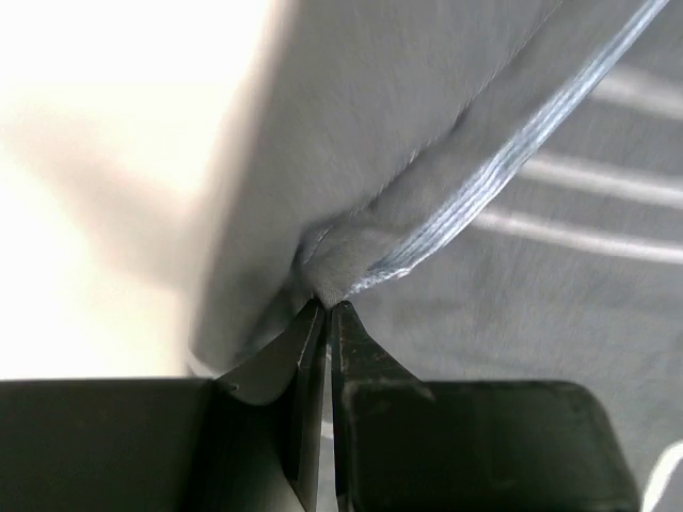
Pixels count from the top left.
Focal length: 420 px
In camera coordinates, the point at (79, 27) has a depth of 121 millimetres.
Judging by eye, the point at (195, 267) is 146 millimetres from the camera.
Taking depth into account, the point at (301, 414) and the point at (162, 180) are 98 millimetres apart.
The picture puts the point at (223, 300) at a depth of 148 millimetres.
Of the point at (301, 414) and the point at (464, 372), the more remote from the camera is the point at (464, 372).
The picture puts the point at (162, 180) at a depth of 138 millimetres.
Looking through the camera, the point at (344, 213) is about 138 millimetres away.
